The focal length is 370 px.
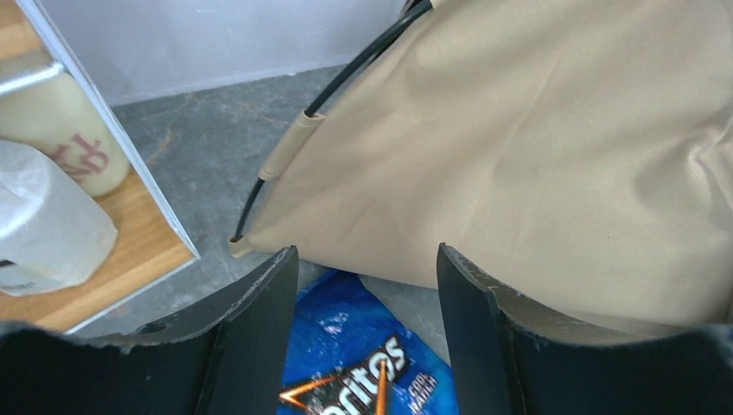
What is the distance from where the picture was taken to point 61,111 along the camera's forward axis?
1.022 feet

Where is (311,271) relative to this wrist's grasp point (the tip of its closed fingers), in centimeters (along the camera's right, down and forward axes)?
(-6.4, 4.9, 25.1)

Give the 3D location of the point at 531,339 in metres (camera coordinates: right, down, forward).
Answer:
(0.027, 0.022, 0.063)

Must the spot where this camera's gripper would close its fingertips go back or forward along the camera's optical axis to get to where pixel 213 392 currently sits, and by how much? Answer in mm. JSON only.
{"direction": "back", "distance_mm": 81}

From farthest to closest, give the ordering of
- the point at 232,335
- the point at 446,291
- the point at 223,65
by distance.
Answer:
the point at 223,65, the point at 446,291, the point at 232,335

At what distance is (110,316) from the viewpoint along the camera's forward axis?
0.35 m

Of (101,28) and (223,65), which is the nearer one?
(101,28)

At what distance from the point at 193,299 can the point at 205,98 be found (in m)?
0.27

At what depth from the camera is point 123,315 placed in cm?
35.5

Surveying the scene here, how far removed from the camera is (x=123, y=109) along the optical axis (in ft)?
1.54

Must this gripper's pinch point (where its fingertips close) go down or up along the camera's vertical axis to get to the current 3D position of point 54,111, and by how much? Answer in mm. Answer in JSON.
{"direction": "up", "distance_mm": 100}

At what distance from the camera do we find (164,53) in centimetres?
45.4

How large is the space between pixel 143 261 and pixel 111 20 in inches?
10.45

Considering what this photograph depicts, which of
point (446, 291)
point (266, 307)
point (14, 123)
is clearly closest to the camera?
point (266, 307)

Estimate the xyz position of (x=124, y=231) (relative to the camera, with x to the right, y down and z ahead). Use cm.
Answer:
(-25.6, 2.4, 38.1)

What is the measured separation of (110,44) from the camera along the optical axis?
421mm

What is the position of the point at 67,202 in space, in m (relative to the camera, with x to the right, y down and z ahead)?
(-0.249, -0.005, 0.302)

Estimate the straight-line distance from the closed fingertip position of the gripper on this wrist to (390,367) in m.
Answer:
0.22

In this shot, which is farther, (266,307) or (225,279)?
(225,279)

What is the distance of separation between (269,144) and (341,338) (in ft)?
0.86

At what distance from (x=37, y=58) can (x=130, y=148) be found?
0.254 ft

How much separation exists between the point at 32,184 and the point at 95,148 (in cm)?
8.5

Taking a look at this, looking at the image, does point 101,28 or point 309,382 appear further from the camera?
point 101,28

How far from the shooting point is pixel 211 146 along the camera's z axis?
0.46 m

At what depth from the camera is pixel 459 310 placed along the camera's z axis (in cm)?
11.2

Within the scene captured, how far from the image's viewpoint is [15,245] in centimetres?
27.1

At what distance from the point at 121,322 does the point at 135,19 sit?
0.33 metres
